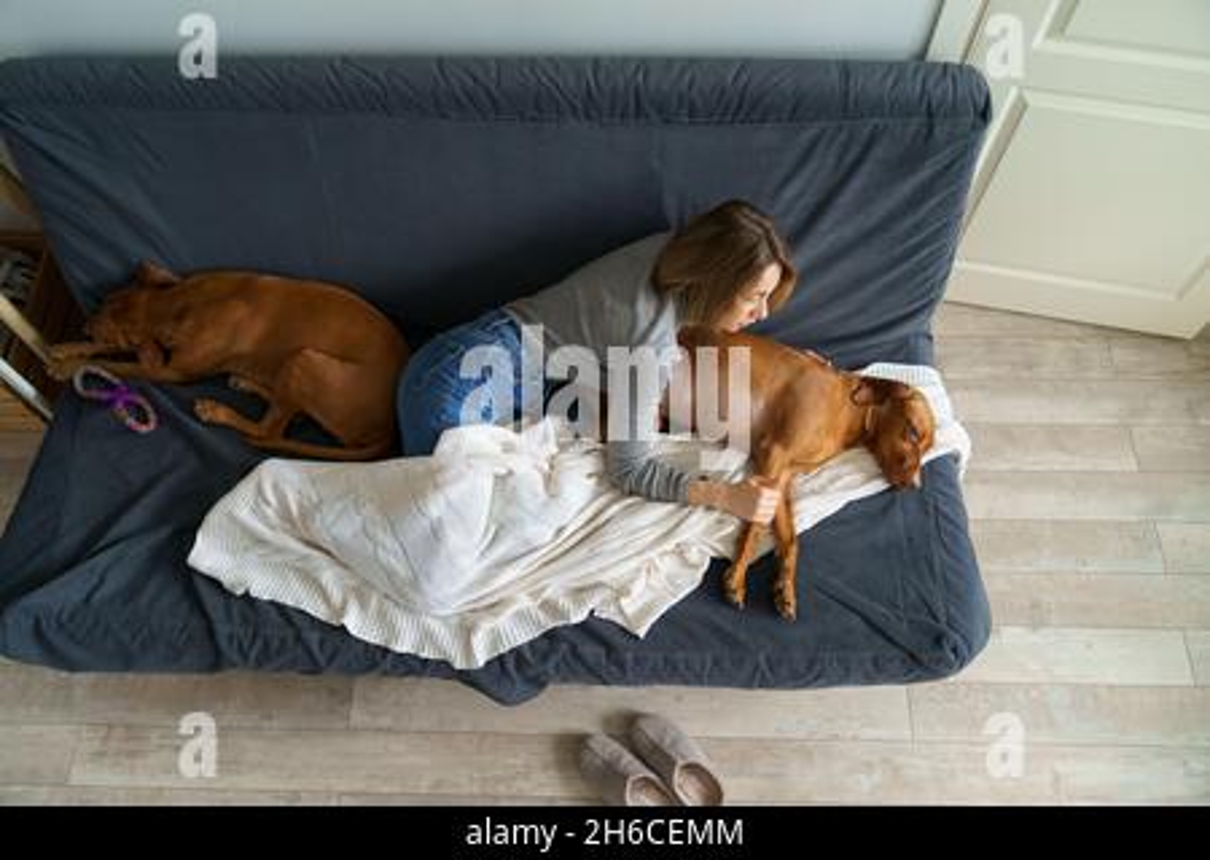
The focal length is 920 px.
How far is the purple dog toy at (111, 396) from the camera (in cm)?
183.5
